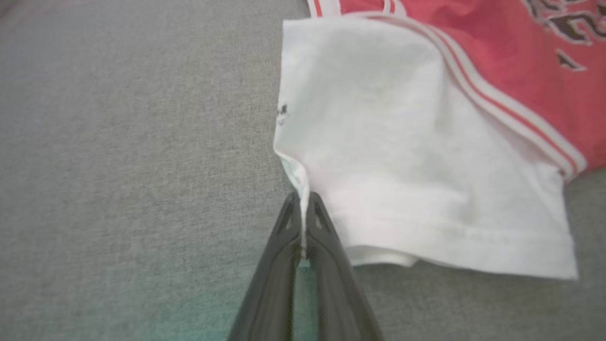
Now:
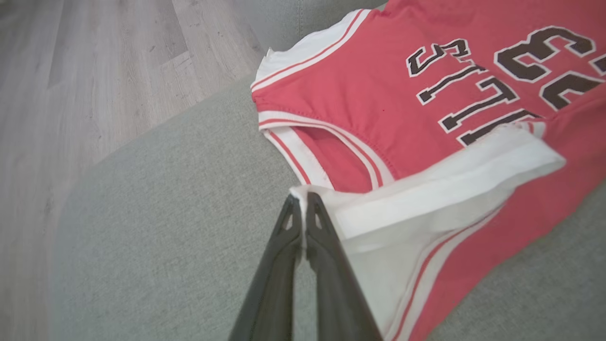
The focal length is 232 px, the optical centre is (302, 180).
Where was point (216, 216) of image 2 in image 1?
[126, 29]
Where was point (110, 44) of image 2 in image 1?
out of view
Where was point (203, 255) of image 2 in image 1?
[93, 50]
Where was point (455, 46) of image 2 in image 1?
out of view
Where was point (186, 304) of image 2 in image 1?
[50, 80]
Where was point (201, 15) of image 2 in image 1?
out of view
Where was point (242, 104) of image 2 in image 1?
out of view
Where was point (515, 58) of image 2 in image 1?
out of view
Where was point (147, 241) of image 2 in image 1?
[58, 40]
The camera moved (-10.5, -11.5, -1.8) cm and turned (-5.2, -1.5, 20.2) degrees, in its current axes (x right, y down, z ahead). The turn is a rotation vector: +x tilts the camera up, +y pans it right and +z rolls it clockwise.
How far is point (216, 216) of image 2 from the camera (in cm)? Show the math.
Same point in image 1: (126, 29)
Lens distortion: too large to triangulate
Estimated depth ≈ 19.6 cm
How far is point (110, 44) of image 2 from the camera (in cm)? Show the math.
Same point in image 1: out of view, so can't triangulate
Estimated depth ≈ 106.0 cm
